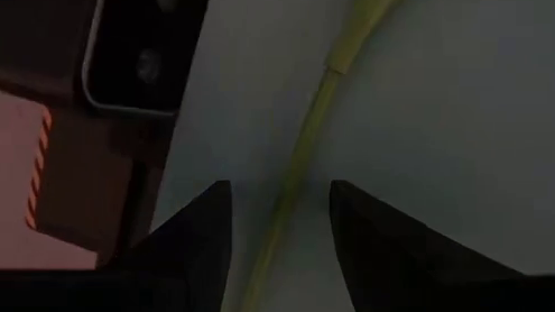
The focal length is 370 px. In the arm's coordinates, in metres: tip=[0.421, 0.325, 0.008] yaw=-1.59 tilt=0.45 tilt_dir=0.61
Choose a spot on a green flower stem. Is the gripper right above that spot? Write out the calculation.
Green flower stem: at (305, 143)
Going straight down, the gripper lands at: (285, 194)
Error right in the image ≈ 0.006 m
Error up in the image ≈ 0.016 m
Image right, in the arm's axes = (cos(yaw), sin(yaw)) = (cos(-1.59), sin(-1.59)) = (-0.019, -1.000)
Image up, in the arm's axes = (-sin(yaw), cos(yaw)) = (1.000, -0.019)
Move = error right · image right + error up · image up = 0.006 · (-0.019, -1.000) + 0.016 · (1.000, -0.019) = (0.016, -0.006) m
Target = tip + move = (0.421, 0.325) + (0.016, -0.006) = (0.437, 0.319) m
Distance to move = √(0.016² + (-0.006)²) = 0.017 m
Lined up (within 0.02 m)? 0.017 < 0.02, so yes
